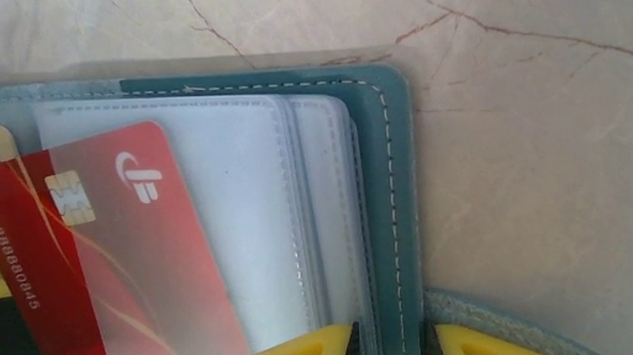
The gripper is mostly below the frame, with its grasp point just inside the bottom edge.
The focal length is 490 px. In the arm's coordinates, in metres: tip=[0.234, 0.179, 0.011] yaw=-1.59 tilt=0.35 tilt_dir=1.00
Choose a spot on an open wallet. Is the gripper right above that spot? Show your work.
Open wallet: at (393, 239)
Where the gripper would land: (394, 347)
Gap right in the picture ≈ 0.000 m
Gap up in the picture ≈ 0.023 m
Picture right, in the arm's axes = (cos(yaw), sin(yaw)) = (cos(-1.59), sin(-1.59)) = (-0.019, -1.000)
Picture up, in the arm's axes = (-sin(yaw), cos(yaw)) = (1.000, -0.019)
Move = gap right · picture right + gap up · picture up = 0.000 · (-0.019, -1.000) + 0.023 · (1.000, -0.019) = (0.023, 0.000) m
Goal = tip + move = (0.234, 0.179) + (0.023, 0.000) = (0.257, 0.179) m
Length of the move = √(0.023² + 0.000²) = 0.023 m
Lined up (within 0.02 m)? 0.023 ≥ 0.02, so no
